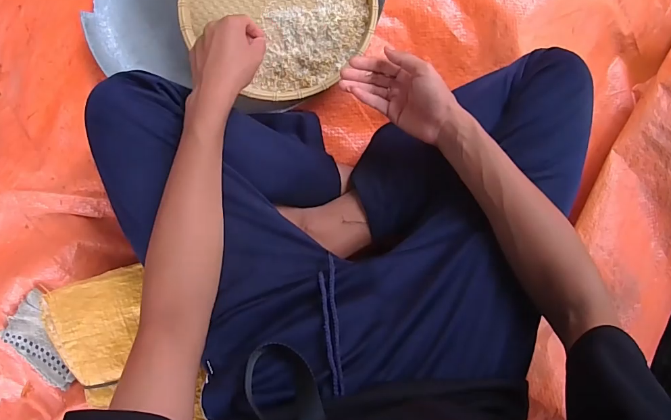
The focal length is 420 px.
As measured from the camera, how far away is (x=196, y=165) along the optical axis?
1.266ft

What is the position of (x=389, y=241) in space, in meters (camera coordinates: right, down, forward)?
(0.068, 0.039, 0.518)

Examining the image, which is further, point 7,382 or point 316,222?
point 7,382

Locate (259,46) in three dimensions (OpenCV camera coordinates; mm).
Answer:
(-86, -193, 458)

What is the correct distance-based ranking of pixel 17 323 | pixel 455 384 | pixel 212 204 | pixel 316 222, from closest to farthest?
pixel 455 384 < pixel 212 204 < pixel 316 222 < pixel 17 323

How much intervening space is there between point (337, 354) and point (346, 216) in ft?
0.666

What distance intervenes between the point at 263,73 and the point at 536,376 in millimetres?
545

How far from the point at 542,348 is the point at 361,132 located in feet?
1.325

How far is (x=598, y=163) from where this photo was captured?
0.648m

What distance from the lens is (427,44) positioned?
60.5 cm

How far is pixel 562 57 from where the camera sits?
17.69 inches

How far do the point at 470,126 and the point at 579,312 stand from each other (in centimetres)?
22.4

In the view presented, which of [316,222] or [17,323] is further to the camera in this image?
[17,323]

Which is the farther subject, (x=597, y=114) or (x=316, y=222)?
(x=597, y=114)

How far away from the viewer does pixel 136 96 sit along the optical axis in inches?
16.67

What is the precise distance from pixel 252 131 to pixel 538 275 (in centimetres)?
39.0

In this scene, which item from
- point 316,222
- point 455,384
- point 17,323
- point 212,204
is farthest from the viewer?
point 17,323

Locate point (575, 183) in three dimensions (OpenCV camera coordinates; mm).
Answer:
(290, -29, 440)

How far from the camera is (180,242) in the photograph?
369 millimetres

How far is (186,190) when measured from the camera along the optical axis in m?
0.382

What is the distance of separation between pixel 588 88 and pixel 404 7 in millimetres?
304

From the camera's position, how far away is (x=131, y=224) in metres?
0.411

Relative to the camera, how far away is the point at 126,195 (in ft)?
1.351
